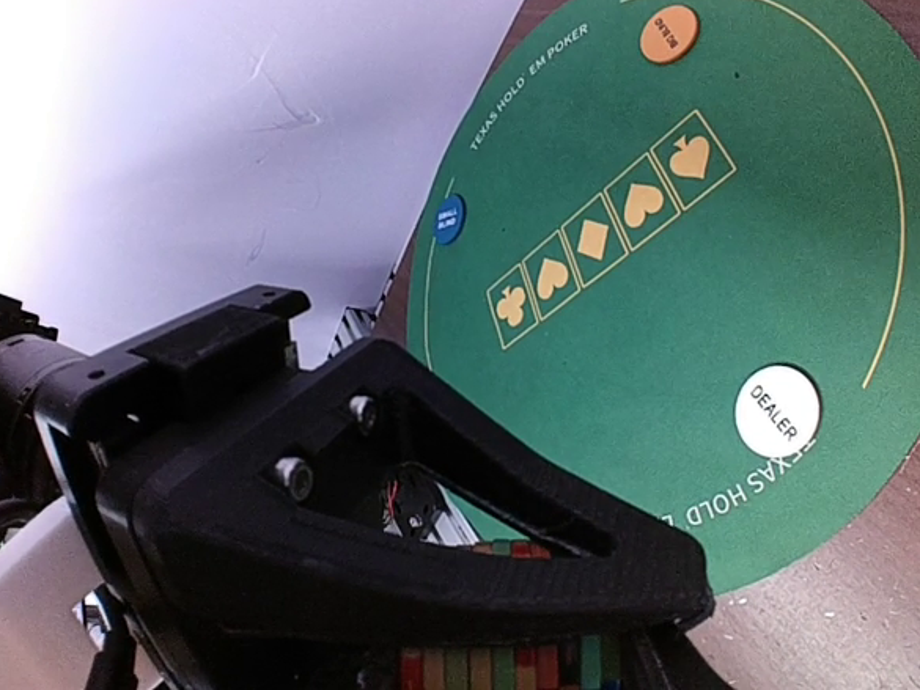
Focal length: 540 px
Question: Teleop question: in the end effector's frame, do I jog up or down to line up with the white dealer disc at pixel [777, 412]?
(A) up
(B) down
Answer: (B)

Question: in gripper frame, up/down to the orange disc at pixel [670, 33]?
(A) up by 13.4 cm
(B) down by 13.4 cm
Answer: (A)

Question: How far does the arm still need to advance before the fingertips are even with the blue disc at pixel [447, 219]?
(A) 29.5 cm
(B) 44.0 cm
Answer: (B)

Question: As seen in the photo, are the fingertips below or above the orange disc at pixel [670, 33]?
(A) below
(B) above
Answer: (A)

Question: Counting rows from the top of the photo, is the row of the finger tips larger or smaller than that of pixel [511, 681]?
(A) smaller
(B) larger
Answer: (A)

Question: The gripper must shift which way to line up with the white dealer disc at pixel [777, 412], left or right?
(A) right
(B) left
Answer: (A)

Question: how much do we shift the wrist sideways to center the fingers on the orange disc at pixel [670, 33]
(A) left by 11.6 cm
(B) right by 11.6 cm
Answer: (B)

